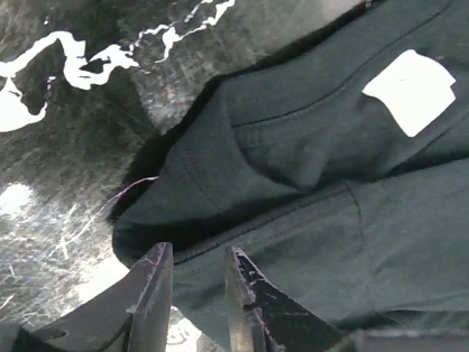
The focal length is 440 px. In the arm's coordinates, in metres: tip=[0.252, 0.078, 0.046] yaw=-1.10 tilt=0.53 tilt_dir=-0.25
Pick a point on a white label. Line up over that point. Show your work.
White label: at (410, 92)
Where the gripper would land: (173, 217)
Error right in the picture ≈ 0.107 m
Error up in the picture ≈ 0.042 m
Picture right, in the arm's axes = (cos(yaw), sin(yaw)) = (cos(-1.10), sin(-1.10)) = (0.454, -0.891)
Picture up, in the arm's axes = (-sin(yaw), cos(yaw)) = (0.891, 0.454)
Move = error right * picture right + error up * picture up = 0.107 * (0.454, -0.891) + 0.042 * (0.891, 0.454) = (0.086, -0.076) m
Goal = tip + move = (0.252, 0.078) + (0.086, -0.076) = (0.338, 0.002) m
Length of the move = sqrt(0.086^2 + (-0.076)^2) = 0.115 m
Lined up to begin with (within 0.02 m)? 0.115 >= 0.02, so no
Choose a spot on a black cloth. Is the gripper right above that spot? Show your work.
Black cloth: at (426, 207)
Where the gripper would land: (173, 217)
Error right in the picture ≈ 0.126 m
Error up in the picture ≈ -0.014 m (measured in the arm's xy plane; from this camera angle, the point appears above the landing spot)
Picture right, in the arm's axes = (cos(yaw), sin(yaw)) = (cos(-1.10), sin(-1.10)) = (0.454, -0.891)
Picture up, in the arm's axes = (-sin(yaw), cos(yaw)) = (0.891, 0.454)
Move = error right * picture right + error up * picture up = 0.126 * (0.454, -0.891) + (-0.014) * (0.891, 0.454) = (0.045, -0.119) m
Goal = tip + move = (0.252, 0.078) + (0.045, -0.119) = (0.297, -0.041) m
Length of the move = sqrt(0.045^2 + (-0.119)^2) = 0.127 m
Lined up (within 0.02 m)? 0.127 >= 0.02, so no
